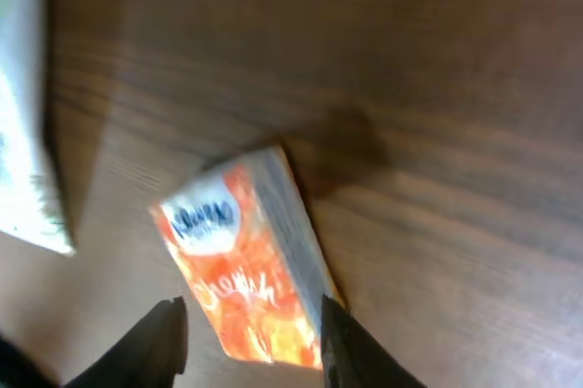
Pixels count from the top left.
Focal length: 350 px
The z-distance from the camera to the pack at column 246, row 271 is 12.5 cm.
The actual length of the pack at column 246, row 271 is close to 8.0 cm.
